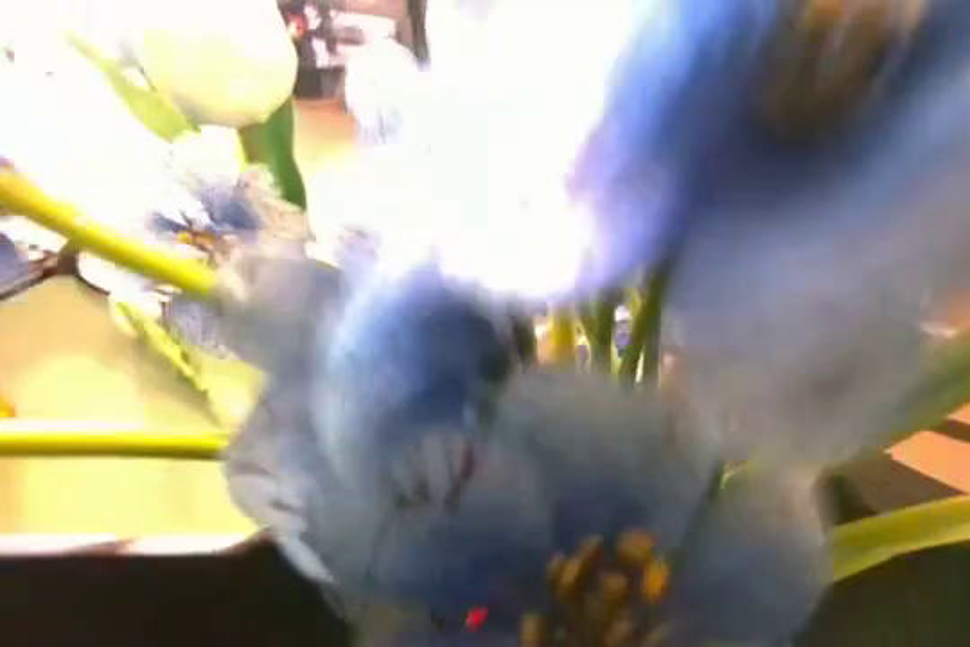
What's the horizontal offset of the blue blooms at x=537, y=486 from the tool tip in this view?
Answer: 0.014 m to the left
